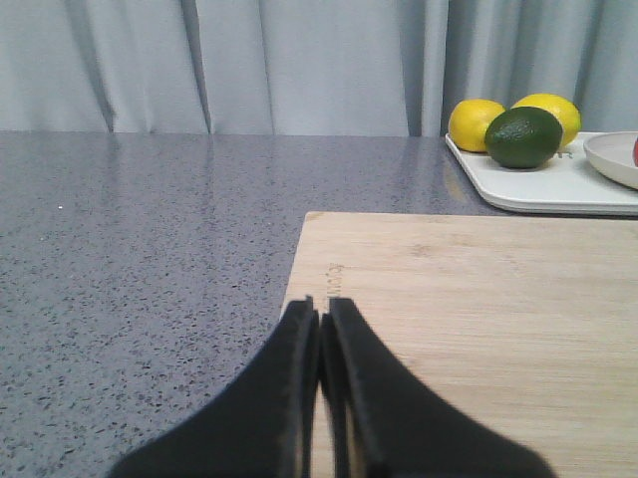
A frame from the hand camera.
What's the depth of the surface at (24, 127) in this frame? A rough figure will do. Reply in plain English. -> The z-distance from the camera to the surface at (24, 127) is 692 mm.
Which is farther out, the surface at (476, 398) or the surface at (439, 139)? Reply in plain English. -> Ranking the surface at (476, 398) and the surface at (439, 139) by depth, the farther comes out as the surface at (439, 139).
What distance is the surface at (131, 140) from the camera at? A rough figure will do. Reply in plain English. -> The surface at (131, 140) sits 651 mm from the camera.
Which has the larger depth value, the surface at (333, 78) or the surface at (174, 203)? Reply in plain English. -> Out of the surface at (333, 78) and the surface at (174, 203), the one further from the camera is the surface at (333, 78).
